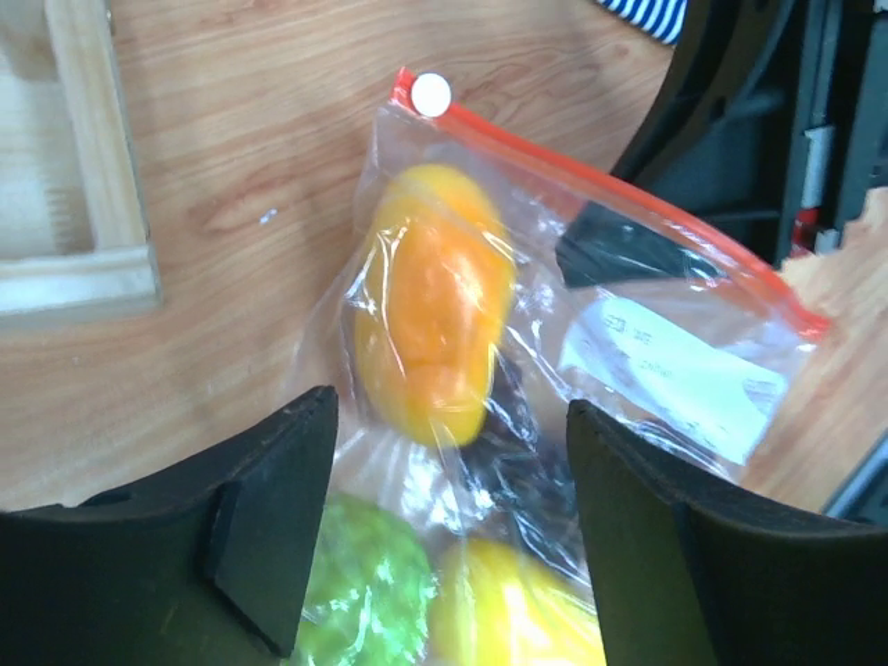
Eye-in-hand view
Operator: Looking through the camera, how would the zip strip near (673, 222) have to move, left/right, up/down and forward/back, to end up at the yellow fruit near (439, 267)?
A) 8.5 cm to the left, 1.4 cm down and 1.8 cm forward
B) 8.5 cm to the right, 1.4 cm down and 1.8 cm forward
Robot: A
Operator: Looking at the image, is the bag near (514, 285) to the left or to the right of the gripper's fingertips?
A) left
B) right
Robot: B
